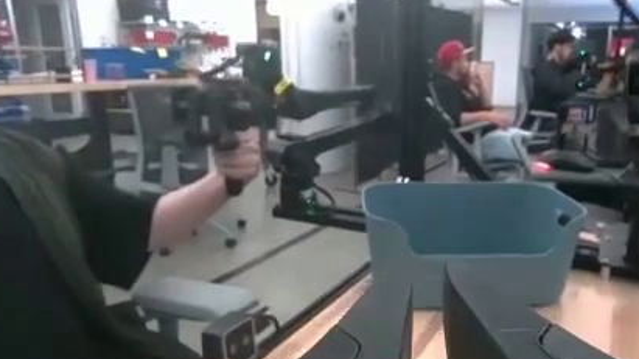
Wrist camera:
Please verify whether the lens is less than 200 cm from the point at column 62, row 112. Answer yes or no.
No
Assess if the point at column 129, row 106 is at a larger distance from the camera than the point at column 516, row 45. Answer yes or no.
No
Work out whether the point at column 25, row 163 or the point at column 254, row 235 is the more distant one.
The point at column 254, row 235
